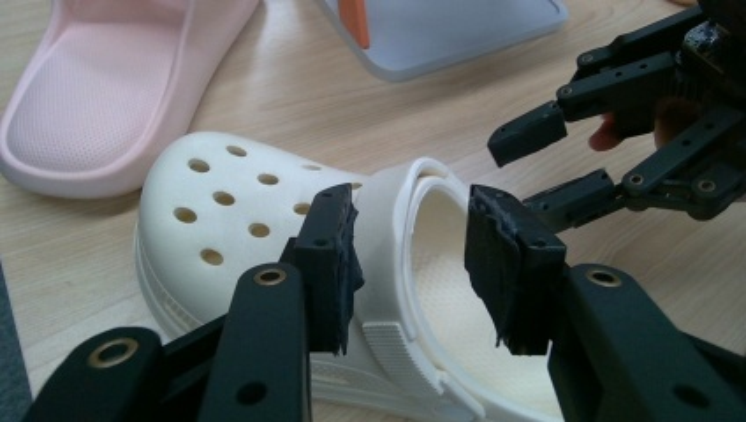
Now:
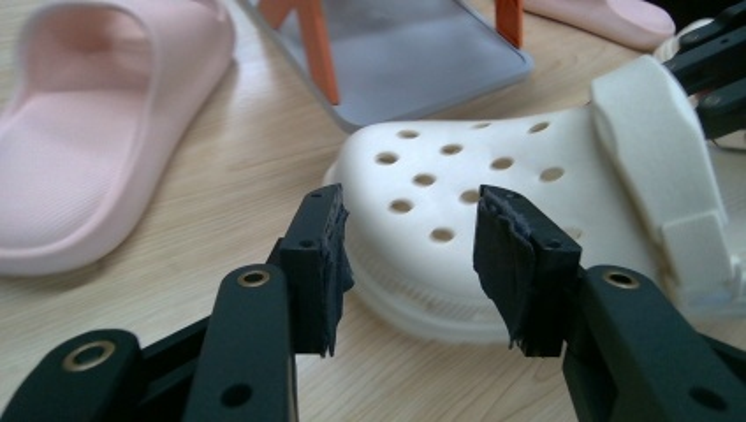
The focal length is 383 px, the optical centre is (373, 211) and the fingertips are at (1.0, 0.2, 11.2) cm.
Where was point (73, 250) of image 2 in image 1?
[114, 178]
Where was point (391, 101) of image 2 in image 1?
[418, 47]
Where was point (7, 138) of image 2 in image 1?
[46, 67]
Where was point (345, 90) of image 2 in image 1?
[376, 34]
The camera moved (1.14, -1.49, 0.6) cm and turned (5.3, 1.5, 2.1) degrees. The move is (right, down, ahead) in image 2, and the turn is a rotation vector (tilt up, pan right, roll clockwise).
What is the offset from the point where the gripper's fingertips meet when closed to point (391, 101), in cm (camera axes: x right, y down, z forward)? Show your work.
Match in image 1: (418, 47)
Lens distortion: small
Corrected for the turn = (418, 47) rotated by (-5.3, -1.5, -2.1) degrees = (401, 86)
Disparity in y = 86 - 101 = -15 px
Pixels from centre = 86 - 211 = -125 px
Depth = (focal length * move down - pixels from centre * move ahead) / disparity = (383 * (-1.49) - (-125) * 0.6) / (-15) = (-570.67 - (-75)) / (-15) = -495.67 / (-15) = 33.0 cm
Right of the camera = (x - centre x) * depth / focal length = (391 - 373) * 33.0 / 383 = 1.6 cm
Down from the camera = (y - centre y) * depth / focal length = (101 - 211) * 33.0 / 383 = -9.5 cm
From the fingertips = (right, down, depth) - fingertips = (1.6, -9.5, 33.0) - (1.0, 0.2, 11.2) = (0.6, -9.7, 21.8) cm
If I closed now, would that point be between the fingertips? no
